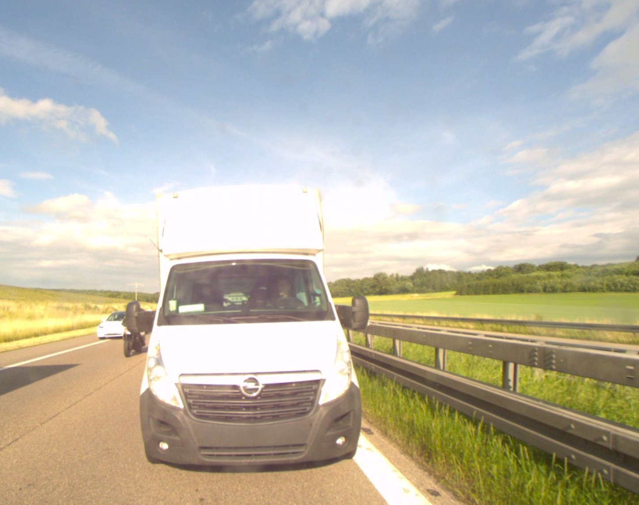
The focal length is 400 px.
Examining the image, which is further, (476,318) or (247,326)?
(476,318)

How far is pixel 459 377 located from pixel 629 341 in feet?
55.2

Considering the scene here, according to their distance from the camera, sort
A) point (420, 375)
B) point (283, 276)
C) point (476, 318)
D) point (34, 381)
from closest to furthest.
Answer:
point (283, 276)
point (420, 375)
point (34, 381)
point (476, 318)

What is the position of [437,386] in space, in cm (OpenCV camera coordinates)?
(131, 156, 493)

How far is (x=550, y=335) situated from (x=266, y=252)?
873 inches

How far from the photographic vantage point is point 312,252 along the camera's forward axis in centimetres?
474

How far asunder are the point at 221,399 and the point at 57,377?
793 cm

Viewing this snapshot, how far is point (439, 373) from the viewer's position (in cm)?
549

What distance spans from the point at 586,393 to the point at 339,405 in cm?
166

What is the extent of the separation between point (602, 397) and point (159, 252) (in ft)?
15.4

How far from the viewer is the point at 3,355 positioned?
13.2 meters

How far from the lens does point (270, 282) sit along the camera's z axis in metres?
4.59

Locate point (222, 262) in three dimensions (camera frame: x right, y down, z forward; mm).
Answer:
(-1112, 92, 4456)

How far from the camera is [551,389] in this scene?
11.0ft

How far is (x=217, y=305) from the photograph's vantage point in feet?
16.5

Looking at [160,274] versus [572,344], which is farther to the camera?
[572,344]

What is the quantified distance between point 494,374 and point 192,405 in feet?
8.97

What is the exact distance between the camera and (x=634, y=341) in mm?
18866

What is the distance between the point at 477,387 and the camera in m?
5.65

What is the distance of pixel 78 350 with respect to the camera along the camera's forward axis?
1418cm

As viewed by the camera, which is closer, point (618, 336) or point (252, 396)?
point (252, 396)

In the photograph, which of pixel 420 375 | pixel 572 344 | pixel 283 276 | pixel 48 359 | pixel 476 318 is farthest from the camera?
pixel 476 318

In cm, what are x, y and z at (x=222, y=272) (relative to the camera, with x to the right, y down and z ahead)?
(-110, 20, 439)
